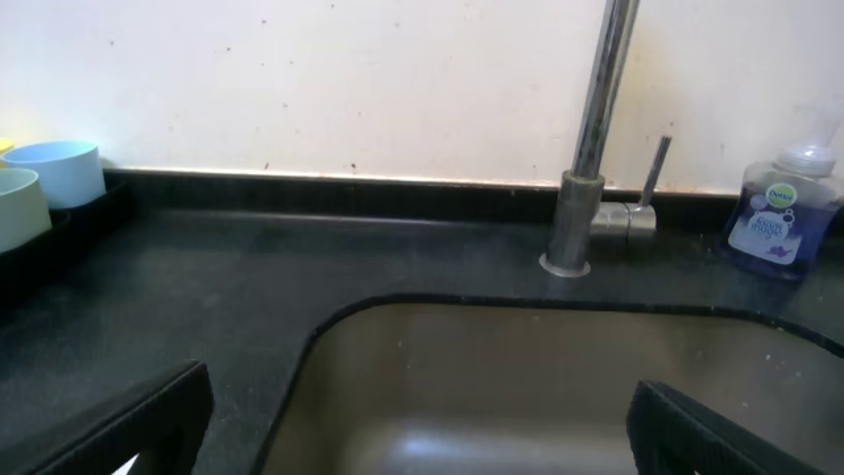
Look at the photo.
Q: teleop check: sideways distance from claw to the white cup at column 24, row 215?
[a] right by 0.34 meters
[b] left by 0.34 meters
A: b
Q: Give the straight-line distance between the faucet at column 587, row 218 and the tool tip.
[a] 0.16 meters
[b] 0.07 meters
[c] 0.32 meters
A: c
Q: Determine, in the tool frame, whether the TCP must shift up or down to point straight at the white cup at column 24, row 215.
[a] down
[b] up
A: a
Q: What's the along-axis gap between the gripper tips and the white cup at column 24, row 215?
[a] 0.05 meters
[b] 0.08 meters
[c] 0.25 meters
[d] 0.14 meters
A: c
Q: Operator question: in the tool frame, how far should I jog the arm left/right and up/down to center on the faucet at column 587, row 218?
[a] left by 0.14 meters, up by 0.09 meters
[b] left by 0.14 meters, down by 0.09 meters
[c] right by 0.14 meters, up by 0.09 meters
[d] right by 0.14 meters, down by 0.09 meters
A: d
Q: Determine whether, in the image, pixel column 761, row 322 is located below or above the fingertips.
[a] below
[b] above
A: b
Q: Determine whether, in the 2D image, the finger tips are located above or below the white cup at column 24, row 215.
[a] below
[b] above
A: a
